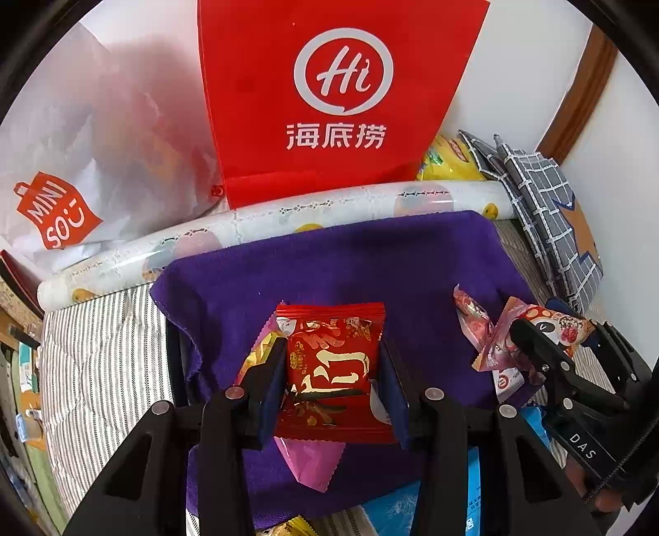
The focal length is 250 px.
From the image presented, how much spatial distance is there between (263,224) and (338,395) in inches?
6.15

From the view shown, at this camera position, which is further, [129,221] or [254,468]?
[129,221]

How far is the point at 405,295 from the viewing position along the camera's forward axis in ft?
0.749

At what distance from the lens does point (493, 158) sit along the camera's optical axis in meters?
0.306

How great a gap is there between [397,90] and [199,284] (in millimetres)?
243

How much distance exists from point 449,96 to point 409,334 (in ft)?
0.765

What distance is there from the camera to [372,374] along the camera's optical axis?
10.1 cm

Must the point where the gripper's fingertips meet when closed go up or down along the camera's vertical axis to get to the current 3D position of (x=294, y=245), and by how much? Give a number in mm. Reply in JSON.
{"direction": "up", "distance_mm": 65}

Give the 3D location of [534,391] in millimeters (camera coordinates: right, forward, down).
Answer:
(186, 163, 103)

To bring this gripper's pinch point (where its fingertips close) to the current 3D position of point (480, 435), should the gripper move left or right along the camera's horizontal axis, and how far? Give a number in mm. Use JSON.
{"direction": "right", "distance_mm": 46}

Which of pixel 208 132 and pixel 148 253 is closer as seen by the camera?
pixel 148 253

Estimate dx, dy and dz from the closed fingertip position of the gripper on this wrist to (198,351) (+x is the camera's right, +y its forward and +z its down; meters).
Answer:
(-0.097, 0.029, 0.016)

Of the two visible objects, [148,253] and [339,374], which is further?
[148,253]

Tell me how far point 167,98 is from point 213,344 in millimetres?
259

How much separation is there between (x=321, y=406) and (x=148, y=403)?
17.1cm

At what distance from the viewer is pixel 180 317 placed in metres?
0.164

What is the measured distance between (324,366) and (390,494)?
0.353 feet

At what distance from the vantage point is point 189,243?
0.185 m

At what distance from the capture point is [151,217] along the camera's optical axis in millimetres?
185

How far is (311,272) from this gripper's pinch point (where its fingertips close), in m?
0.107

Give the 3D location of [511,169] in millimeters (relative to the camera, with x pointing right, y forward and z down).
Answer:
(252, 269, -158)

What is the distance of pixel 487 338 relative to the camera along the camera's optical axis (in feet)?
0.654

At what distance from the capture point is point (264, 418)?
6.7 centimetres

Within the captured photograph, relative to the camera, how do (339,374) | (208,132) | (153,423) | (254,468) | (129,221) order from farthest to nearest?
(208,132) > (129,221) > (254,468) > (339,374) > (153,423)

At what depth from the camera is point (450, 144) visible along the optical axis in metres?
0.324

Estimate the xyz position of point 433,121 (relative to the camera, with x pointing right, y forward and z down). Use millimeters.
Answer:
(103, 209, -163)

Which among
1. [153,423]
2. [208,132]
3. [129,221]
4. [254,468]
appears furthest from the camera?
[208,132]
